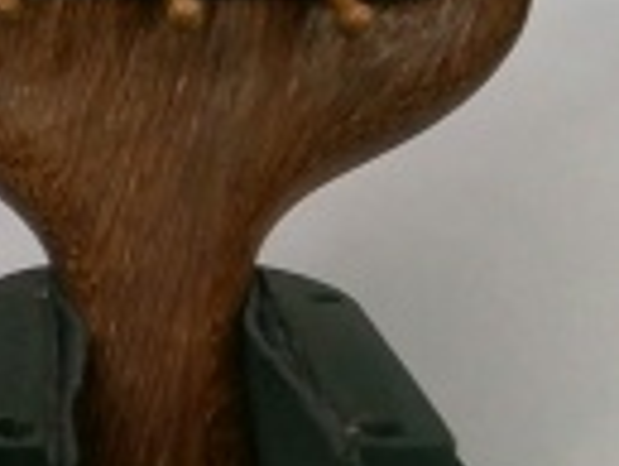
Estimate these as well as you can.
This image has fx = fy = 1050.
range to the spot at (587, 367) (centimeters): 19.6
more remote of the spot at (79, 2) and the spot at (467, 420): spot at (467, 420)
measured depth of the spot at (79, 45) (centimeters): 8.3
